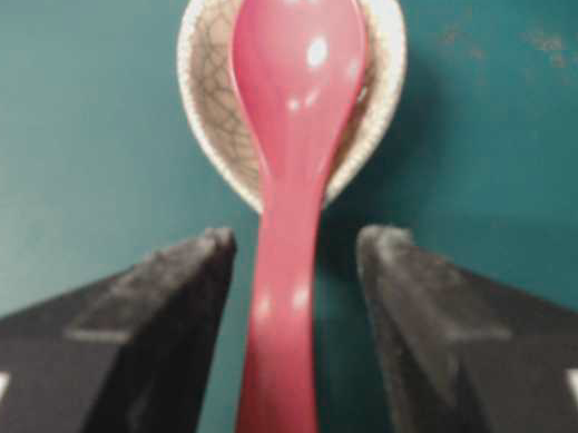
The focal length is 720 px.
4in — is point [49, 276] closer than that to the camera? no
If I drew a straight line from point [15, 150] to point [505, 22], how long would it be? 6.3in
camera to point [173, 57] distance pls 9.2in
At what distance from the camera does point [15, 150] appear? 8.6in
What's the as-the-crow-flies distance from point [49, 276] to point [221, 56]? 3.1in
Please compute the straight-line distance between point [506, 276] and point [173, 57]. 4.9in
Identify the one closer to the camera: point [506, 276] or point [505, 22]. point [506, 276]
